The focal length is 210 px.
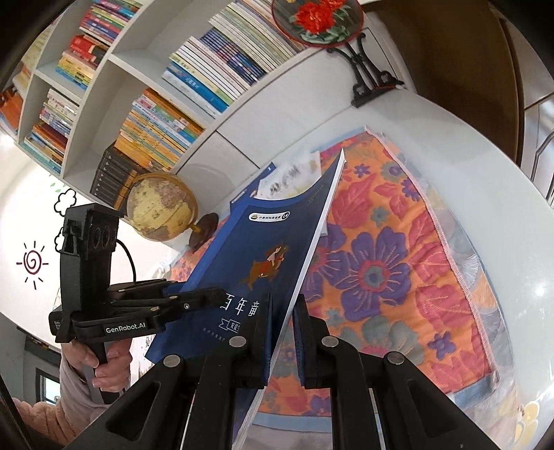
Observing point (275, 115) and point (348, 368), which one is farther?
point (275, 115)

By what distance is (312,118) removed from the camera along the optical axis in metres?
0.477

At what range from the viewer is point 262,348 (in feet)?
0.261

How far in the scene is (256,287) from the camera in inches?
6.98

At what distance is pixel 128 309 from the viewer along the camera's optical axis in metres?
0.134

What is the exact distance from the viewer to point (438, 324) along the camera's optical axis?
161mm

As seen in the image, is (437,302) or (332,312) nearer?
(437,302)

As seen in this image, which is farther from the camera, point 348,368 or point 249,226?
point 249,226

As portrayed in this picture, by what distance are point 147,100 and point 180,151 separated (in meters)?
0.200

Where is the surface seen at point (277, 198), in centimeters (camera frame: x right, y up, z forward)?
(-0.5, 9.4, 42.4)

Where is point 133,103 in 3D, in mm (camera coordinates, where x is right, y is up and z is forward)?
(-411, 399, 392)

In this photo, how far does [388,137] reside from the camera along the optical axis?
320mm

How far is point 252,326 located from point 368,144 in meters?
0.370

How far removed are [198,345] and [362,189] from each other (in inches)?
11.74

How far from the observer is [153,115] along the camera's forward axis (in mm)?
440

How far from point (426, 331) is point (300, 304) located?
0.158m

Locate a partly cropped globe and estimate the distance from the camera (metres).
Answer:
[161, 206], 0.447 metres

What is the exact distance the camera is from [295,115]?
46.9 cm
